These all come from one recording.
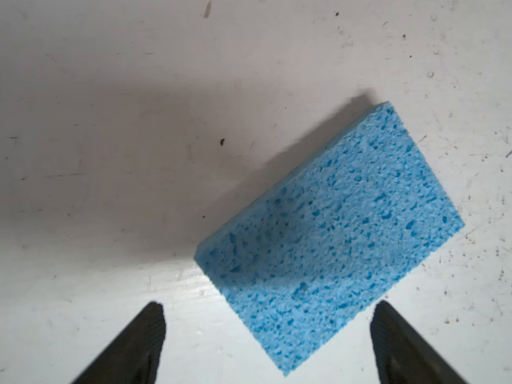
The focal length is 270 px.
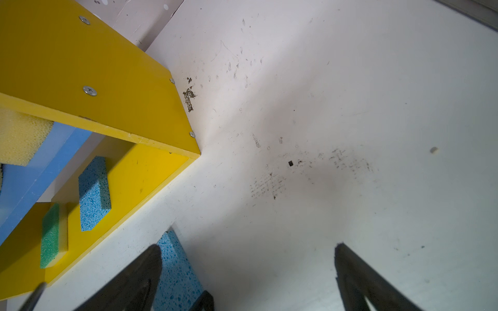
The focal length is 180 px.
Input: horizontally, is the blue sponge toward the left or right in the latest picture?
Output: left
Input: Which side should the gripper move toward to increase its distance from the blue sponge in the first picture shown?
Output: left
